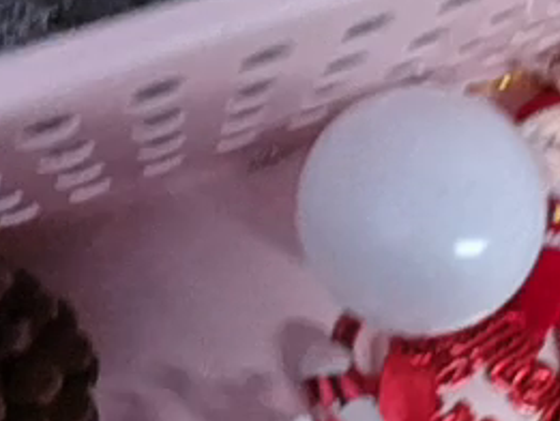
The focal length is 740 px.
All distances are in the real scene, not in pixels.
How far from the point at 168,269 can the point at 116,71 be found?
0.270 ft

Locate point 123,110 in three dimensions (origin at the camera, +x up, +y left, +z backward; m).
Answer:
(0.013, 0.021, -0.096)

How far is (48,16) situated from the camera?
0.160 meters

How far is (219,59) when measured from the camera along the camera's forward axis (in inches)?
3.54

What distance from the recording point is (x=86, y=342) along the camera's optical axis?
0.429 ft

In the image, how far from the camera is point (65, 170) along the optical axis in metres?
0.115

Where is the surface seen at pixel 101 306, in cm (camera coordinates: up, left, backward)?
(-2.1, 3.9, -15.6)

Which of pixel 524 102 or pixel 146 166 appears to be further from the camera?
pixel 524 102

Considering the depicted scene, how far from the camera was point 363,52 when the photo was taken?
4.32 inches

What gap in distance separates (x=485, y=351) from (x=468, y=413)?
0.015 meters

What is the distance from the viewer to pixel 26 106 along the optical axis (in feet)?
0.268

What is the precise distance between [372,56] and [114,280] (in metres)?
0.077

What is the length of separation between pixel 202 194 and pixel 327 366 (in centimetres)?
4.6

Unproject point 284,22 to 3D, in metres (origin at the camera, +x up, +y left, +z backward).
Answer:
(0.022, 0.000, -0.085)

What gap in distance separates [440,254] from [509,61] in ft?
0.181

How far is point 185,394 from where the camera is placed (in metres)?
0.157

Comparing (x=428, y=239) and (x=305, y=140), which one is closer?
(x=428, y=239)

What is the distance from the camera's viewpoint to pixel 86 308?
0.509ft

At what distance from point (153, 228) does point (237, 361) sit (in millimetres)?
34

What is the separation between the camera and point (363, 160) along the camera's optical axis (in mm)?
130
